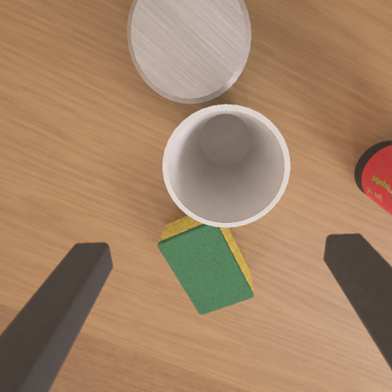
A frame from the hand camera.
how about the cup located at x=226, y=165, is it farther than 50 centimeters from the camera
no
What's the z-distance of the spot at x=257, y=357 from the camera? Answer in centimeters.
34.2 centimeters
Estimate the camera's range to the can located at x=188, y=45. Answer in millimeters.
194 millimeters
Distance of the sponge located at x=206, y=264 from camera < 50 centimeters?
yes
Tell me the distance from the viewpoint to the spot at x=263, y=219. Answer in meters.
0.274 meters
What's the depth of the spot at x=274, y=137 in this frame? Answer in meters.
0.155 meters
